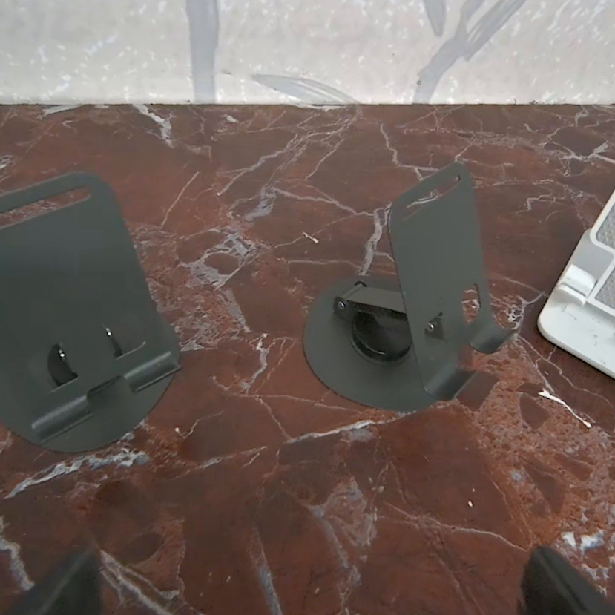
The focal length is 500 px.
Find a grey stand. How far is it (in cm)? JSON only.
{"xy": [50, 280], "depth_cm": 18.3}
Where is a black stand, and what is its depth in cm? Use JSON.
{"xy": [386, 329], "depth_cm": 26.5}
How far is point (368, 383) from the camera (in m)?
0.251
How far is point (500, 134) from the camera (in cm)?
42.1
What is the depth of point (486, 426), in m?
0.242
